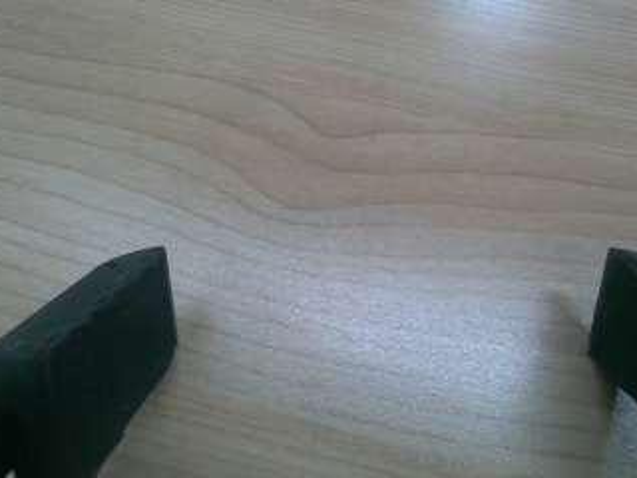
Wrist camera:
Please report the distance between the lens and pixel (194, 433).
0.093 m or so.
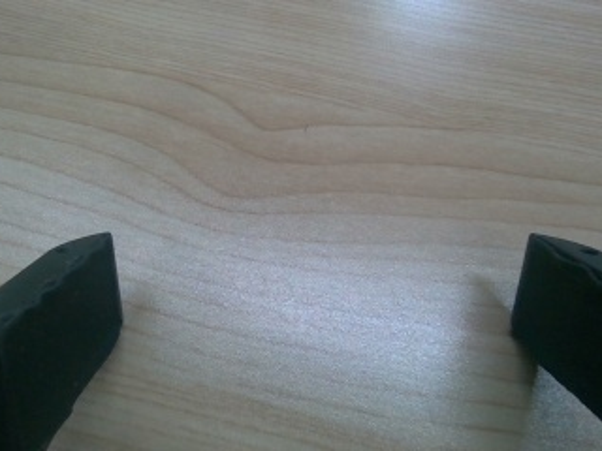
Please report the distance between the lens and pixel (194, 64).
0.134 m or so.
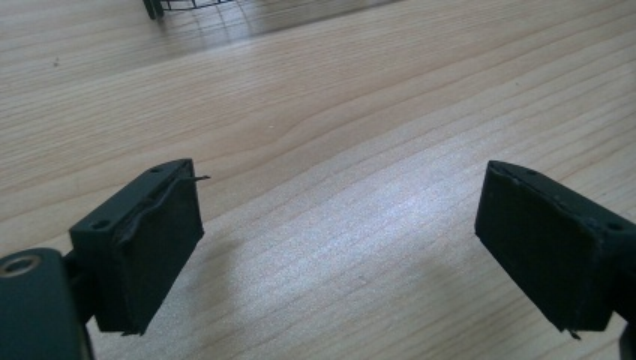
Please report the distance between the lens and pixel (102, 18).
0.174 m or so.
